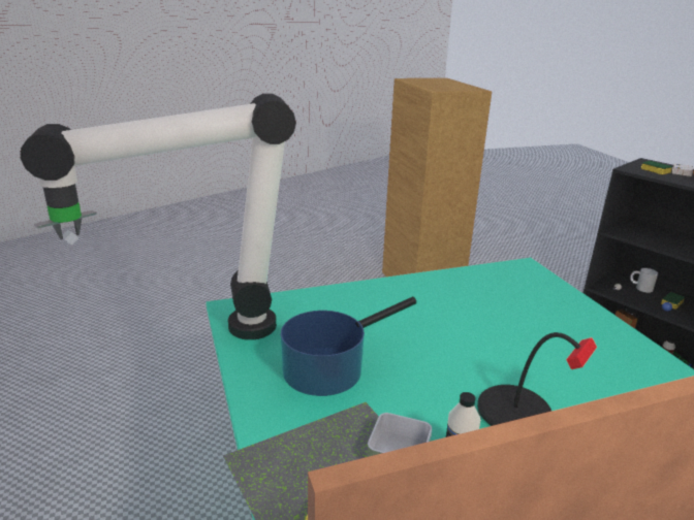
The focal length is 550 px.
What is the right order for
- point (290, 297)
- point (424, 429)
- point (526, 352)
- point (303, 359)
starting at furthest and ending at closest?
point (290, 297) → point (526, 352) → point (303, 359) → point (424, 429)

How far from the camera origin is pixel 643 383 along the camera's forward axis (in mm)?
1359

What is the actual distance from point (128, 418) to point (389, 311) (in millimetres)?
1315

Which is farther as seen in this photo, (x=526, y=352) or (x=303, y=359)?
(x=526, y=352)

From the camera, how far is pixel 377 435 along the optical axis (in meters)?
1.155

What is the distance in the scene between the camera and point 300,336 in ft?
4.657

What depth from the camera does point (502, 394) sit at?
4.198 feet

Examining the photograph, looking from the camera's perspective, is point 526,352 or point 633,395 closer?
point 633,395

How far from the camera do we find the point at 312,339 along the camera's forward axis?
144.3 cm

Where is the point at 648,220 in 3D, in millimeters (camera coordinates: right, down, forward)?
(1433, -188, 2591)

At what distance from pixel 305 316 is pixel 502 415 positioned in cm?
52.9

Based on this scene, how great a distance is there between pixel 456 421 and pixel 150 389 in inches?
65.07

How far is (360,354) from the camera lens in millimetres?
1312

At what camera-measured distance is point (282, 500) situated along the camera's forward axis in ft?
3.346

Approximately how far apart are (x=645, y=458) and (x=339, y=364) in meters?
0.797

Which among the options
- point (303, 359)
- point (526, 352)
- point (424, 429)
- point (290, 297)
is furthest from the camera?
point (290, 297)

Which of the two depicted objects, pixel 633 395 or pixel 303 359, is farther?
pixel 303 359

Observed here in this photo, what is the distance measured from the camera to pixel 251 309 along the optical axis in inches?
57.33

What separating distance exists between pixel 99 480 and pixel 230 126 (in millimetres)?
1349

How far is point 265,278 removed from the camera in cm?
146.5

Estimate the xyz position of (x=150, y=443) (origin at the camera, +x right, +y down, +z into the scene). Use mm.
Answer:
(-721, 673, 2048)

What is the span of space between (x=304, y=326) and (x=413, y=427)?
404 mm

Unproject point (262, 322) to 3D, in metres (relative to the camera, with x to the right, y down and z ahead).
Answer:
(-0.228, 0.170, 1.505)
